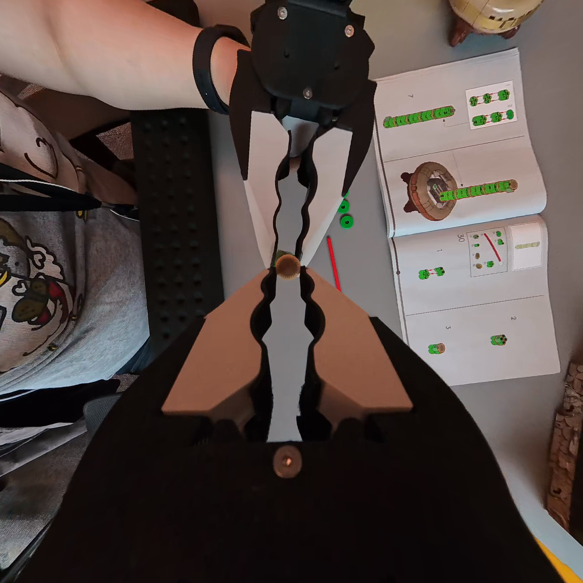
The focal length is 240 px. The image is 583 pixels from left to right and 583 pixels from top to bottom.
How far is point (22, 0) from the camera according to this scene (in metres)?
0.225

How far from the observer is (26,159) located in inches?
10.33

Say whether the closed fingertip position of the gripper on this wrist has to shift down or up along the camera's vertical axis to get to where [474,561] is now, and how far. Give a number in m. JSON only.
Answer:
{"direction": "down", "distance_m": 0.056}

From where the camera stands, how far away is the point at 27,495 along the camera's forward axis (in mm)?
1145

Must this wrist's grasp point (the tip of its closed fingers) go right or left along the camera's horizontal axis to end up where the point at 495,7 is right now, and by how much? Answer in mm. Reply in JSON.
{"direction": "right", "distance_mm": 203}

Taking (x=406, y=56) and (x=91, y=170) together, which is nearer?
(x=406, y=56)

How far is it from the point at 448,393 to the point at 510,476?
1.269ft

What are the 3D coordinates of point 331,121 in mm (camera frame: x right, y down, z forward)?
(26, -111, 159)

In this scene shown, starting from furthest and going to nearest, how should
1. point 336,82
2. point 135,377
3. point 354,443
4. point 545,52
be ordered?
point 135,377 → point 545,52 → point 336,82 → point 354,443

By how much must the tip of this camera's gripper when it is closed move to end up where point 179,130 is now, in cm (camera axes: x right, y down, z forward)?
(-13.6, -18.4, 14.7)

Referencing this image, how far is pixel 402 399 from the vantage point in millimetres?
66

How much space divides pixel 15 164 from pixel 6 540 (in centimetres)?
192.1

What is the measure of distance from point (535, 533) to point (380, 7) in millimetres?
675

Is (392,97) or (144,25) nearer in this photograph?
(144,25)

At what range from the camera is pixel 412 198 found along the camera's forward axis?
0.293m

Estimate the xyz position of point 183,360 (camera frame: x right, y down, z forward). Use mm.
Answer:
(-34, 22, 78)

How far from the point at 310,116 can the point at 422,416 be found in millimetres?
182

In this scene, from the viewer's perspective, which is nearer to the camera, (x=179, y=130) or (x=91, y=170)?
(x=179, y=130)

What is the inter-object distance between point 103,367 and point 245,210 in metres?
0.341

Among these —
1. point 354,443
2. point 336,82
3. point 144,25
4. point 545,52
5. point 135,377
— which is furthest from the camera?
point 135,377

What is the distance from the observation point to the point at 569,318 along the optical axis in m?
0.293

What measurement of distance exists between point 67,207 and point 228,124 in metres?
0.215

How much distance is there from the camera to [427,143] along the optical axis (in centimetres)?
29.8

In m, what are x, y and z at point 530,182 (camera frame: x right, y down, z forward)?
(0.274, -0.125, 0.281)

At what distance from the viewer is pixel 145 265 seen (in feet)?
1.020

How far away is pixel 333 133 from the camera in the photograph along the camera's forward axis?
159mm

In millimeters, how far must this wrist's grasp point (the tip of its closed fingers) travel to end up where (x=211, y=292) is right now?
181
